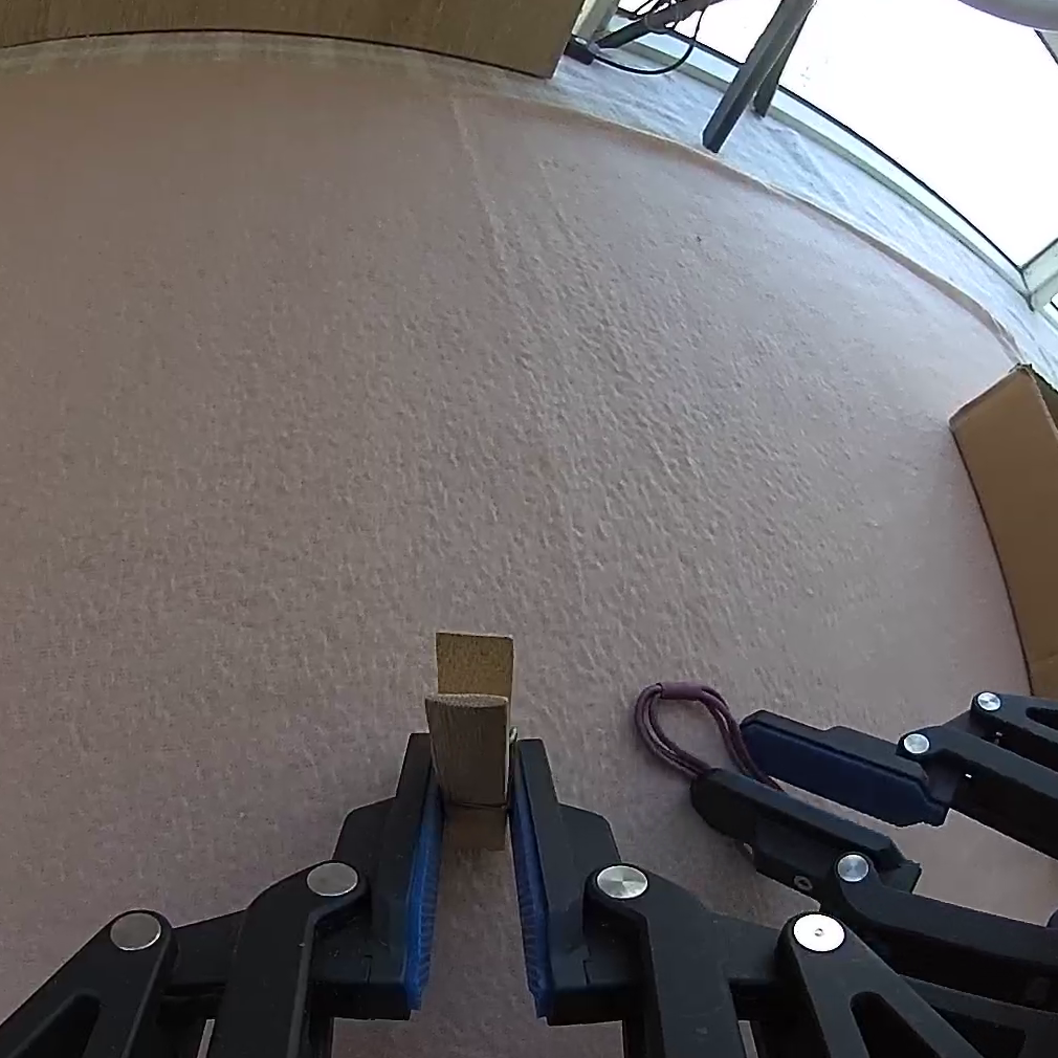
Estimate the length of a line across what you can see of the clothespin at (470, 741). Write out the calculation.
Real span ~ 1.2 cm
Endpoints: (430, 740), (509, 742)
Apparent span = sqrt((509 - 430)**2 + (742 - 740)**2) = 79 px
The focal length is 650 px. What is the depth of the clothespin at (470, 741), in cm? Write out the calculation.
Distance from the camera = focal length * real span / apparent span = 650 * 1.2 / 79 = 9.9 cm
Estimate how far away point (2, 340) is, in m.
0.131
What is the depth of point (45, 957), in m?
0.091
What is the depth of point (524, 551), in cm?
16.2
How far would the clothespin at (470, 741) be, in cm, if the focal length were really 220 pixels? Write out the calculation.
Distance from the camera = focal length * real span / apparent span = 220 * 1.2 / 79 = 3.3 cm
